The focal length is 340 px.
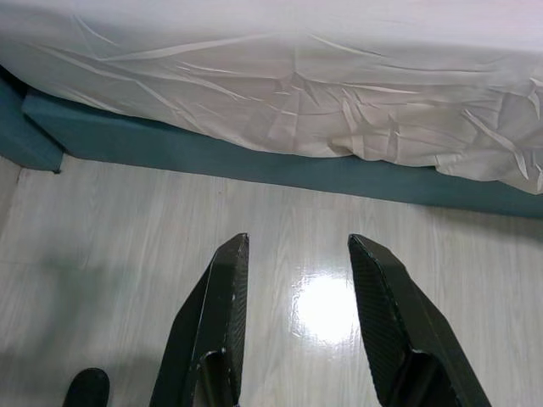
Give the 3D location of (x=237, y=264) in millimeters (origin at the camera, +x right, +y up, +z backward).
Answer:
(-8, -16, -89)

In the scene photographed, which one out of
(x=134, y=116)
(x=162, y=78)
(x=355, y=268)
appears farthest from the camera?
(x=134, y=116)

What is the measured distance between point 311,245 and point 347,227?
0.301ft

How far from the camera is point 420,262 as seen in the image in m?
0.755

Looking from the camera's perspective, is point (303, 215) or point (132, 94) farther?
point (303, 215)

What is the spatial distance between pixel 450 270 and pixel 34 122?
880 millimetres

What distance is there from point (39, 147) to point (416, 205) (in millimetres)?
794

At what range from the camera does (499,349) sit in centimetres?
72.0

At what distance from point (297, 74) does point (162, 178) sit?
1.440 feet

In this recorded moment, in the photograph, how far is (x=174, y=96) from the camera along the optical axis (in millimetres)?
473

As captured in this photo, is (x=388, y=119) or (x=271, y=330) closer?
(x=388, y=119)

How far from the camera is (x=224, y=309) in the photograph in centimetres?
7.5

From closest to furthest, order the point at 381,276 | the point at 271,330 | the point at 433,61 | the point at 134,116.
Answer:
the point at 381,276, the point at 433,61, the point at 134,116, the point at 271,330

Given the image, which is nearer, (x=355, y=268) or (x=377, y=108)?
(x=355, y=268)

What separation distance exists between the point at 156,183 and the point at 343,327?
0.491 m

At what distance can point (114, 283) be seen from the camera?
0.679 meters

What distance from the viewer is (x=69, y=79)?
1.596ft

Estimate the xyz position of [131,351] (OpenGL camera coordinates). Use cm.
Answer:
(-26.0, -27.9, -65.0)

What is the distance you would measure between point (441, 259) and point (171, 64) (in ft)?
2.196

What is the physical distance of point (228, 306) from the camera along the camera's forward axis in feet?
0.248

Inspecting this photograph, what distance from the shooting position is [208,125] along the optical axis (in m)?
0.523

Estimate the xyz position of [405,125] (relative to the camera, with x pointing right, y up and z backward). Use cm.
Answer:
(18.6, 10.6, -47.5)

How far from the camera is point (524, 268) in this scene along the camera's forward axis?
77.4cm
